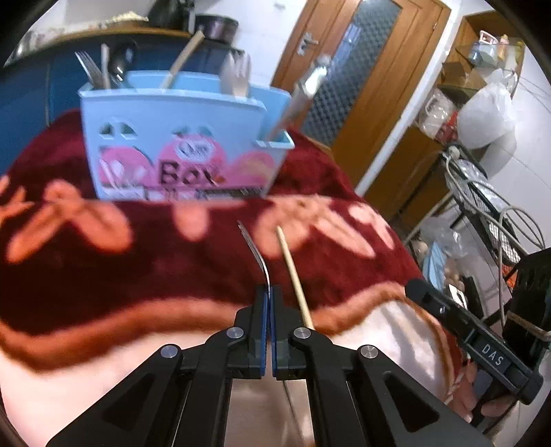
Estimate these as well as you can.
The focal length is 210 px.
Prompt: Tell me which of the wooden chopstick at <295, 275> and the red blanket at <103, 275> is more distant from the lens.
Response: the wooden chopstick

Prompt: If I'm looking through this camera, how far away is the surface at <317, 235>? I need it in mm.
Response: 212 mm

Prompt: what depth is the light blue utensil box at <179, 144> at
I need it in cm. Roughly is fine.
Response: 14 cm

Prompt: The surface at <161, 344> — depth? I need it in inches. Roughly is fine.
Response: 4 in

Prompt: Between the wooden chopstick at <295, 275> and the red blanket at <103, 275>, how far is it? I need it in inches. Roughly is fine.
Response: 6 in

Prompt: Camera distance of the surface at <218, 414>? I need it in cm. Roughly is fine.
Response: 4 cm

